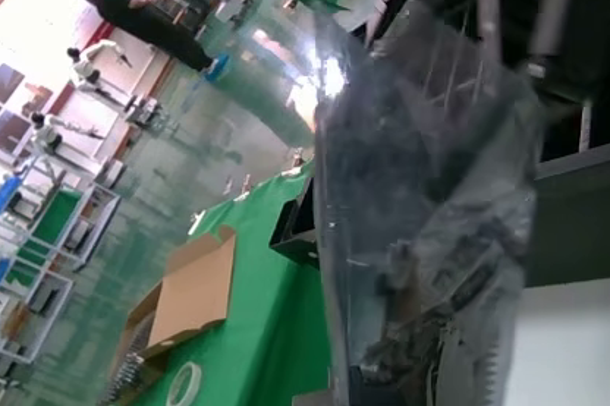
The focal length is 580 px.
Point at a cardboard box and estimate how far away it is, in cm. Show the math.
Position in the image: (188, 302)
Opposite edges: (115, 404), (235, 232)
Size in pixels = √((235 − 115)² + (404 − 232)²) = 210 px
Actual size ≈ 43.9 cm
Distance = focal length × actual size / size in pixels = 580 × 43.9 / 210 = 121.2 cm
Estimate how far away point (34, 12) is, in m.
7.420
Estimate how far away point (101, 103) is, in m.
7.523
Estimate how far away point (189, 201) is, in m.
4.514
